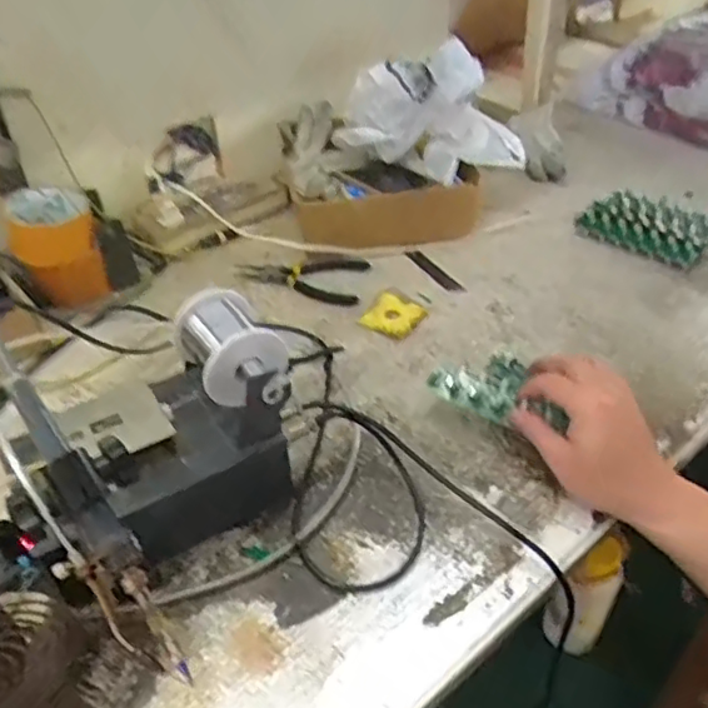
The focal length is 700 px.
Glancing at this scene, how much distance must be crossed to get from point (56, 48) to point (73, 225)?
0.281 m

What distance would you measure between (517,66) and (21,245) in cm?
75.3

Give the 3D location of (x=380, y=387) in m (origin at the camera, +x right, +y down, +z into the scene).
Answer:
(0.024, 0.030, 0.620)

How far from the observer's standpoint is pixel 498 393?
22.49 inches

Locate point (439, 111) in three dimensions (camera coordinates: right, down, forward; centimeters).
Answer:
(9.7, -27.3, 78.5)

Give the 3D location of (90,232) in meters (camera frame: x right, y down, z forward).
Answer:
(-0.260, -0.120, 0.687)

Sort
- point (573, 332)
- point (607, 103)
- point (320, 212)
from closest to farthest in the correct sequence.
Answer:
point (573, 332) → point (320, 212) → point (607, 103)

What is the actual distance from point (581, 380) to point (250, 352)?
24.8cm

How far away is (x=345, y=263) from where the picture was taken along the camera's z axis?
2.453 feet

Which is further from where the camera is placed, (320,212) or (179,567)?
(320,212)

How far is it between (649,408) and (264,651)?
0.355 metres

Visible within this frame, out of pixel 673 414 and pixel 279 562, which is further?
pixel 673 414

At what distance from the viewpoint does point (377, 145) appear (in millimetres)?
811

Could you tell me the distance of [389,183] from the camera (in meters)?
0.830

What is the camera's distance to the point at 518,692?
111.0cm

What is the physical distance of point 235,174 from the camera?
2.849 ft

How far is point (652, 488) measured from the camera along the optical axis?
48.7 centimetres

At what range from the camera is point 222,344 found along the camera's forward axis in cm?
49.4

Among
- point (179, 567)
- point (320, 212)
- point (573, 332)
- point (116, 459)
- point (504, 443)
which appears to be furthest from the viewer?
point (320, 212)

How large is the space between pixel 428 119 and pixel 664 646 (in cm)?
84.9

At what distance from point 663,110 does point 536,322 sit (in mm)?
452

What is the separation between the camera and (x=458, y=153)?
81.0 centimetres

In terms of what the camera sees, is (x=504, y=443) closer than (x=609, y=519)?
No
